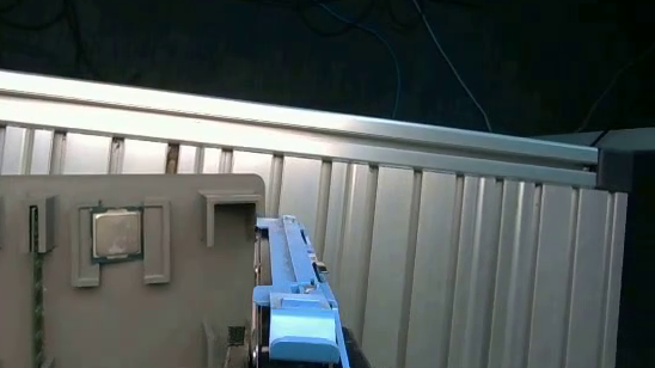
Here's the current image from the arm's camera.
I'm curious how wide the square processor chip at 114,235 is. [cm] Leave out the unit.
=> 3.2
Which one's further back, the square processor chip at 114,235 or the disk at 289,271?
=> square processor chip
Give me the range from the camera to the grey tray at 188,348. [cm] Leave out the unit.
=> 34.1
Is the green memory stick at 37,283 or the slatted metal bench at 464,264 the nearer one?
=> green memory stick
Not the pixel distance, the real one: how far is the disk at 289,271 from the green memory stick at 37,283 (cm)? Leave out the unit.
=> 23.4
